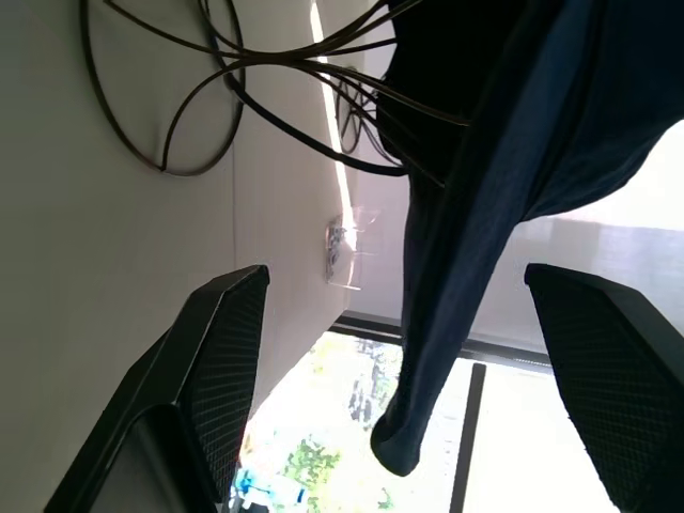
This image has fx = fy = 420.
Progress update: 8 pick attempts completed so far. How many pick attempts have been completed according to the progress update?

8 pick attempts.

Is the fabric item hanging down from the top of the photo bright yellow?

No, the fabric item is dark navy blue.

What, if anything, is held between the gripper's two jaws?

Nothing; the jaws are open.

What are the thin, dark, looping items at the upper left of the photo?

Cables or wires.

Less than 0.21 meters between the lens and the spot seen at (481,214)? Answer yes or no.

Yes.

